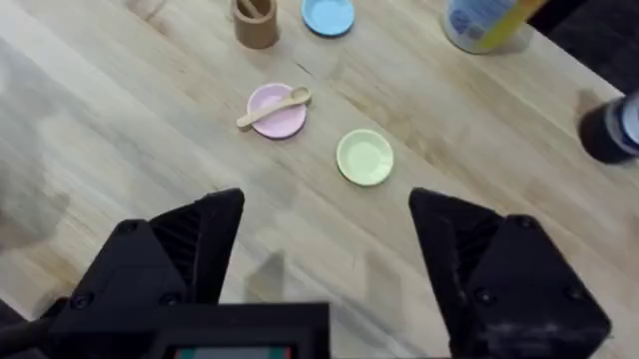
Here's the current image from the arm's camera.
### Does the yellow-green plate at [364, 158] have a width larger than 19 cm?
nope

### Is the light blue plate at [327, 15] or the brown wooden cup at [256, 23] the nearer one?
the brown wooden cup

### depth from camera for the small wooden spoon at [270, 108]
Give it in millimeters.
roughly 486 mm

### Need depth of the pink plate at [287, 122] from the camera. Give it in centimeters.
roughly 49 cm

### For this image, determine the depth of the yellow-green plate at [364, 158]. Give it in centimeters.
roughly 50 cm

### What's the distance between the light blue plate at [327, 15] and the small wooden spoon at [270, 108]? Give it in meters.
roughly 0.18 m

